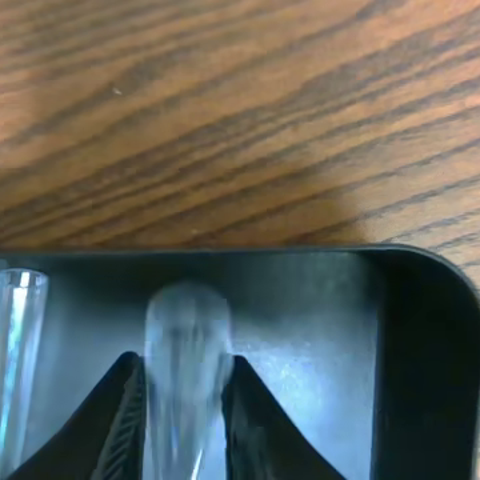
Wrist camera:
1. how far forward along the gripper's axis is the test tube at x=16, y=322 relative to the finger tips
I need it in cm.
~4.6 centimeters
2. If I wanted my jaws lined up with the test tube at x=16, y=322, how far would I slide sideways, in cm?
6.4 centimeters left
